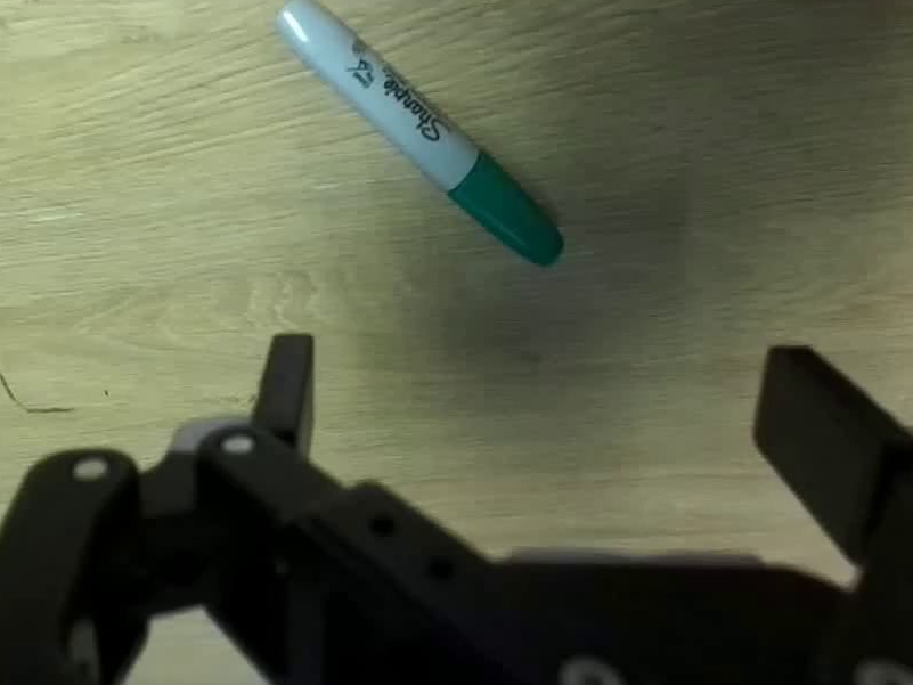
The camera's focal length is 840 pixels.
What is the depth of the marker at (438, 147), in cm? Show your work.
Real size ≈ 14.2 cm
Opposite edges: (283, 7), (559, 257)
Size in the image = sqrt((559 - 283)^2 + (257 - 7)^2) = 372 px
Depth = focal length * real size / size in the image = 840 * 14.2 / 372 = 32.1 cm
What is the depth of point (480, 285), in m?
0.35
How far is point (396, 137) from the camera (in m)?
0.30
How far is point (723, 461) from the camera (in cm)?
39.4
